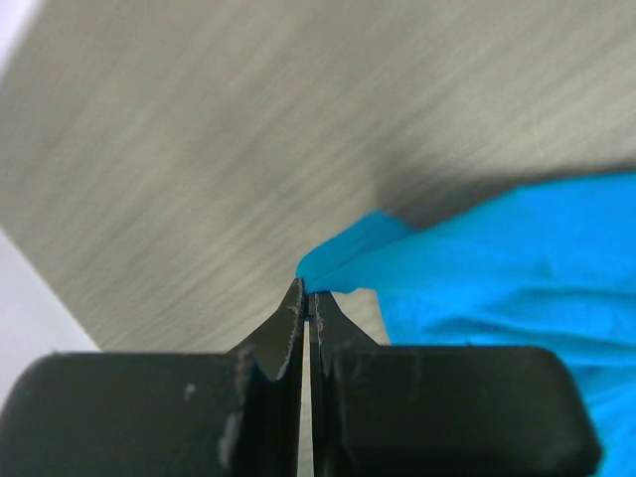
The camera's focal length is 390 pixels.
Tell me the distance from the viewpoint to the spot at (529, 108). Round it.
Approximately 22 cm.
The spot at (323, 114) or the spot at (455, 50), farther from camera?
The spot at (323, 114).
Of the spot at (355, 220) and the spot at (383, 39), which has the smaller depth?
The spot at (383, 39).
Depth estimate for the spot at (589, 92), please. Round it.
Approximately 21 cm.
From the spot at (383, 39), how far is the spot at (455, 50)? Round it.
Approximately 4 cm.
What depth would a depth sensor at the camera report for the spot at (388, 102)? Round it.
Approximately 24 cm.
